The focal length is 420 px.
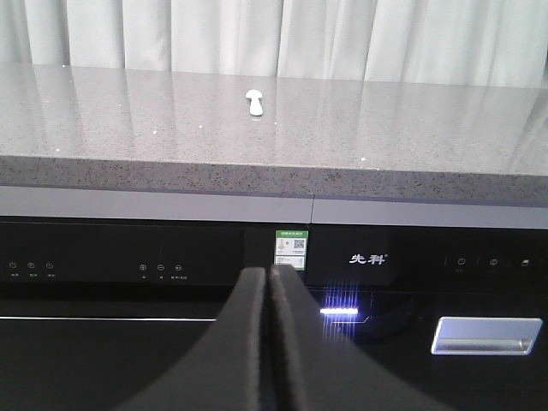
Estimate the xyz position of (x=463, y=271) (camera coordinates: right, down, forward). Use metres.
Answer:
(0.288, 0.118, 0.625)

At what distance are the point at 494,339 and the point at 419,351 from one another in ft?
0.384

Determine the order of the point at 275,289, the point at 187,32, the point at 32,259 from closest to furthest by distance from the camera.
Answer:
1. the point at 275,289
2. the point at 32,259
3. the point at 187,32

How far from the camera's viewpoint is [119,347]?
65.3 cm

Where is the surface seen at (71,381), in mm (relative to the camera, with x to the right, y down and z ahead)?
(-301, 300, 679)

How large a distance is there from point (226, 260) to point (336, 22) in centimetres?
73.1

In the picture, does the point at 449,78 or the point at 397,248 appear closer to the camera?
the point at 397,248

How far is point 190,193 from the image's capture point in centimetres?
55.4

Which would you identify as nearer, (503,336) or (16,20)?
(503,336)

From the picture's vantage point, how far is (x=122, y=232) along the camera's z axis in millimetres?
579

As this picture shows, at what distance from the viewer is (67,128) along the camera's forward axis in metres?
0.630

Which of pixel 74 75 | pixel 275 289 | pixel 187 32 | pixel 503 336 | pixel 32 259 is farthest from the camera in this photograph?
pixel 187 32

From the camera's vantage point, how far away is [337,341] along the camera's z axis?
83mm

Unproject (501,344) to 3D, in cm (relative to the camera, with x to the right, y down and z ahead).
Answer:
(37.7, 24.6, 68.9)

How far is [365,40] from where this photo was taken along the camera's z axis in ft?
3.591

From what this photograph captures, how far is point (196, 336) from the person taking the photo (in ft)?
2.081

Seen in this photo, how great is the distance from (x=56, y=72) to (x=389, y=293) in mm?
877

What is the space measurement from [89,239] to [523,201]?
0.574m

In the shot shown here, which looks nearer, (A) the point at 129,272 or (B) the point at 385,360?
(A) the point at 129,272

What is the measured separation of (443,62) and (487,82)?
13.6 cm

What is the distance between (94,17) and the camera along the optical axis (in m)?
1.053

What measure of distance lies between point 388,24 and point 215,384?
113.6cm

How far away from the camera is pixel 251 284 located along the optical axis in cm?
10.6
